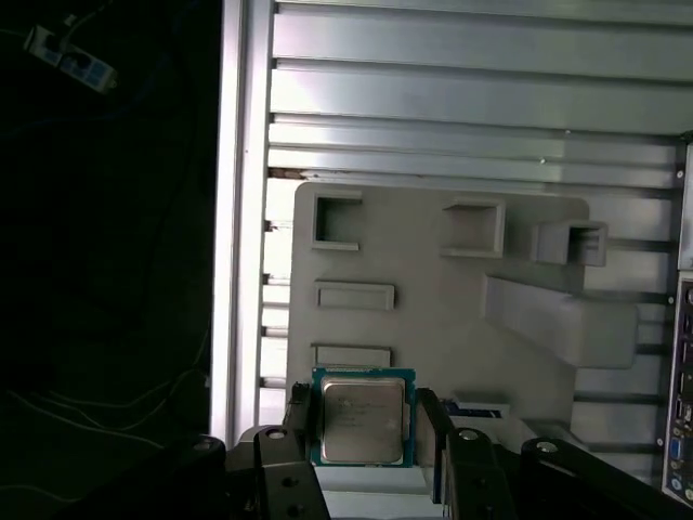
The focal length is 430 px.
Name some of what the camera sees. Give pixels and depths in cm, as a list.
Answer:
- cpu (363,420): 15.5 cm
- light grey fixture tray (433,314): 31.8 cm

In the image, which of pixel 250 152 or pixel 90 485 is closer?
pixel 250 152

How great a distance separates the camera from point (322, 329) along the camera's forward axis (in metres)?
0.318

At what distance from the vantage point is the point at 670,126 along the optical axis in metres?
0.315

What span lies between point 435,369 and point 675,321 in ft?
0.590

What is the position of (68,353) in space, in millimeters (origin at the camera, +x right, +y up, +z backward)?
(-765, -237, -1180)

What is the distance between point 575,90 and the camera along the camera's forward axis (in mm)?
314

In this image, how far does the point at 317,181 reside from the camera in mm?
323

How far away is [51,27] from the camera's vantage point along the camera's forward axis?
110.6 centimetres

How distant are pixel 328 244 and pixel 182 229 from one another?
0.979 m

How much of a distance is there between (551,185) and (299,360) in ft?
0.753

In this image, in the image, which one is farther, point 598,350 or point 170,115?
point 170,115

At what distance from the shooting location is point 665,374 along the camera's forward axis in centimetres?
32.3

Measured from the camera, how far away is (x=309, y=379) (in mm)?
320

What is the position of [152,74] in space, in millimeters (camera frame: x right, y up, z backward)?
(-506, 511, -1119)

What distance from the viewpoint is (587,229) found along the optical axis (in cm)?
28.2

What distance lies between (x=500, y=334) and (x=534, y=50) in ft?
0.693

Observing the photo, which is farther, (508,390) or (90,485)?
(90,485)
